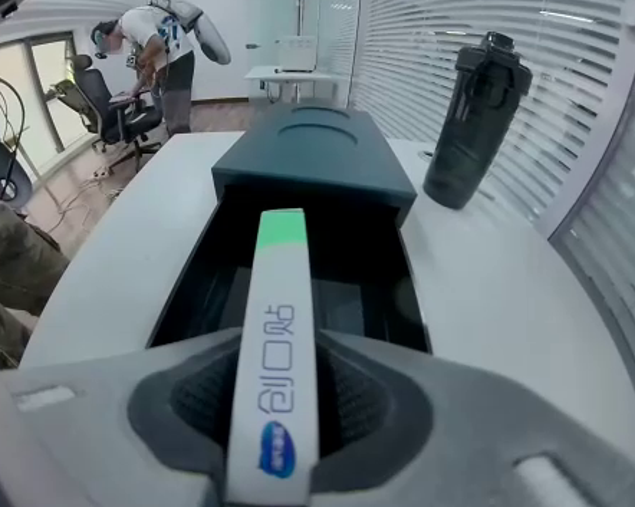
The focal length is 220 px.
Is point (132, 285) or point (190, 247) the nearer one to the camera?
point (132, 285)

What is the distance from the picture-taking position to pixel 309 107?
0.275 m

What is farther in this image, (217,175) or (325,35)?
(325,35)

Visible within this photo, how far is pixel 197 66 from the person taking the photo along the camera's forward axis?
8.061 ft

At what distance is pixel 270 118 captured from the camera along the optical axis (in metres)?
0.223

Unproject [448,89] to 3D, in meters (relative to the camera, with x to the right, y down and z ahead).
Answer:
(0.337, -0.378, 0.412)

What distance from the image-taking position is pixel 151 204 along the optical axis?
194 mm

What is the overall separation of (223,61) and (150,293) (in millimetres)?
1771

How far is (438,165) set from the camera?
24.9 cm

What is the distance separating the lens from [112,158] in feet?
5.397

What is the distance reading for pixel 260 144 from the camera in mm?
170

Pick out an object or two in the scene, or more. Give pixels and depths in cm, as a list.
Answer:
- package [275,351]: 7.7 cm

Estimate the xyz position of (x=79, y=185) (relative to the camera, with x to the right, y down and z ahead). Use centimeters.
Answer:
(-231.3, -59.9, 129.7)

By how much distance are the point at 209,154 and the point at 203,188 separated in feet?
0.327

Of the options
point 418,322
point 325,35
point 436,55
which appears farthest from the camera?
point 325,35

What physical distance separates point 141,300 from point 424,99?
2.430ft

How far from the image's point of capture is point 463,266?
203mm

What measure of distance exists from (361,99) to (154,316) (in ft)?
3.707
